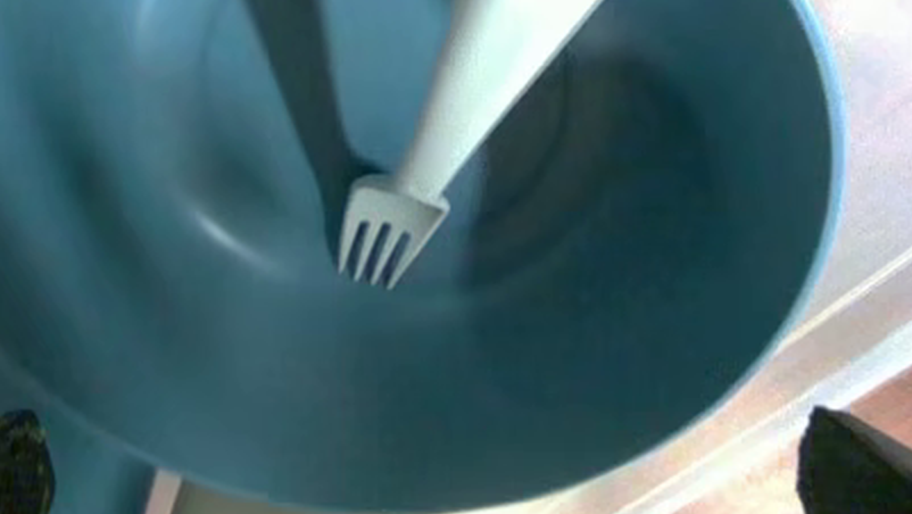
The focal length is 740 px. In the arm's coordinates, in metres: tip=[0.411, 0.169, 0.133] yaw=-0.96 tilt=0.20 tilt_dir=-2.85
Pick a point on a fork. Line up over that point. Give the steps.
Fork: pixel (481, 26)
Spot straight below the gripper: (431, 158)
Error right in the picture ≈ 0.008 m
Error up in the picture ≈ 0.037 m
Picture right, in the arm's axes = (cos(yaw), sin(yaw)) = (cos(-0.96), sin(-0.96)) = (0.574, -0.819)
Picture up, in the arm's axes = (-sin(yaw), cos(yaw)) = (0.819, 0.574)
Move = error right × picture right + error up × picture up = 0.008 × (0.574, -0.819) + 0.037 × (0.819, 0.574) = (0.035, 0.015) m
Target = tip + move = (0.411, 0.169) + (0.035, 0.015) = (0.446, 0.184) m
Distance to move = √(0.035² + 0.015²) = 0.038 m
Lined up before moving (within 0.02 m)? 0.038 ≥ 0.02, so no
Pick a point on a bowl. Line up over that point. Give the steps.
Bowl: pixel (142, 164)
Spot straight below the gripper: (431, 158)
Error right in the picture ≈ -0.076 m
Error up in the picture ≈ -0.024 m
Picture right, in the arm's axes = (cos(yaw), sin(yaw)) = (cos(-0.96), sin(-0.96)) = (0.574, -0.819)
Picture up, in the arm's axes = (-sin(yaw), cos(yaw)) = (0.819, 0.574)
Move = error right × picture right + error up × picture up = -0.076 × (0.574, -0.819) + (-0.024) × (0.819, 0.574) = (-0.063, 0.048) m
Target = tip + move = (0.411, 0.169) + (-0.063, 0.048) = (0.348, 0.217) m
Distance to move = √((-0.063)² + 0.048²) = 0.079 m
Lined up before moving (within 0.02 m)? 0.079 ≥ 0.02, so no
